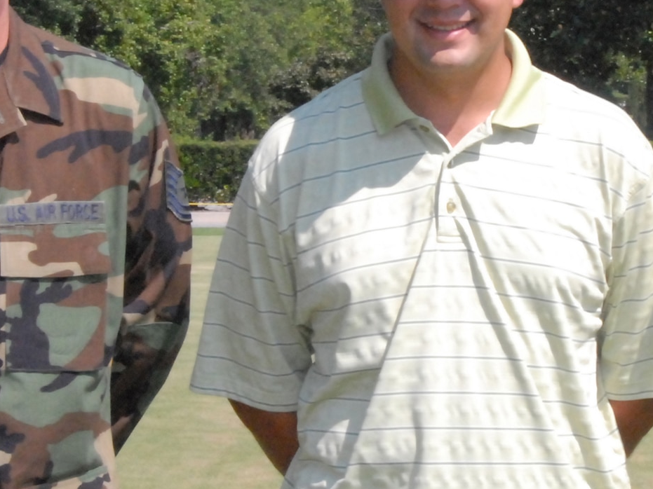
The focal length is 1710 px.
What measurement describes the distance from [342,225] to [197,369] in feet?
1.45

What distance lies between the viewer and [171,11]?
142 feet

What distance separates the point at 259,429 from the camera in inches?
128

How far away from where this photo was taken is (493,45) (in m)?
3.01

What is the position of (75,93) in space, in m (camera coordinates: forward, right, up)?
(3.31, -0.48, 0.29)

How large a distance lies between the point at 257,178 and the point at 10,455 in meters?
0.66

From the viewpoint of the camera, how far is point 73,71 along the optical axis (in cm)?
334

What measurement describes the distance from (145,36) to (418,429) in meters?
37.1

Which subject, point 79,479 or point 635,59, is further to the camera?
point 635,59

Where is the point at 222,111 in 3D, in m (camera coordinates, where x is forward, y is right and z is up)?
(55.71, -3.36, 4.32)

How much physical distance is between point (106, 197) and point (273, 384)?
496mm

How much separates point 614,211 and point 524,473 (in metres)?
0.50

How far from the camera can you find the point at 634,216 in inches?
119

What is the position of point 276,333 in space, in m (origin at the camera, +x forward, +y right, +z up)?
(3.11, -0.09, -0.16)

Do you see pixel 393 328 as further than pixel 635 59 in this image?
No

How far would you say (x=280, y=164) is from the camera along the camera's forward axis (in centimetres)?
309

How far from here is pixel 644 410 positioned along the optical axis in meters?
3.18

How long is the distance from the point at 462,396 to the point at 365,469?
0.67 ft

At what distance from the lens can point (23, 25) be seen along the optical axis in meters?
3.41

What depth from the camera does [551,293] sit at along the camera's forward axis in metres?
2.89

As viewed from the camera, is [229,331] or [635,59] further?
[635,59]
